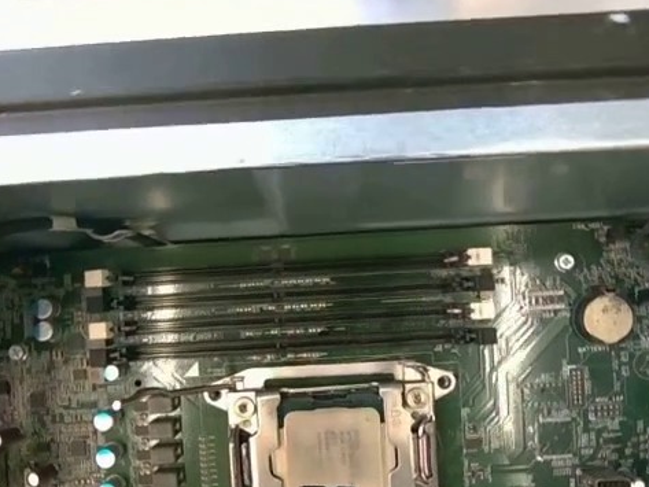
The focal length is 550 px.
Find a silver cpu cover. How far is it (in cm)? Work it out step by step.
Pixel: (327, 424)
Opposite edges: (231, 459), (437, 449)
Size in the image = √((437 - 231)² + (459 - 449)²) = 206 px
Real size ≈ 8.3 cm
Depth = focal length · real size / size in the image = 550 · 8.3 / 206 = 22.2 cm
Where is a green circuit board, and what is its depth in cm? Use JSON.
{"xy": [552, 408], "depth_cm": 22.2}
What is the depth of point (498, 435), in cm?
22.3
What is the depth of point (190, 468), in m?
0.225
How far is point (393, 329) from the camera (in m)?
0.221
